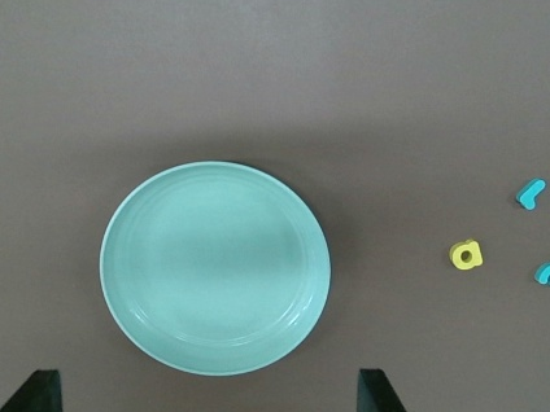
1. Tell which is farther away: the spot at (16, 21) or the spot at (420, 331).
spot at (420, 331)
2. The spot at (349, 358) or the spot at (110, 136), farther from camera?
spot at (349, 358)
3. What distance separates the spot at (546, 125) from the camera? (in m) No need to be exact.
0.43
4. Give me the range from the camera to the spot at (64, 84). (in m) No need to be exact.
0.40
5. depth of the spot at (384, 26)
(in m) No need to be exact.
0.40
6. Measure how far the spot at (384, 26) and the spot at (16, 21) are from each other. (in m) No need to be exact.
0.30
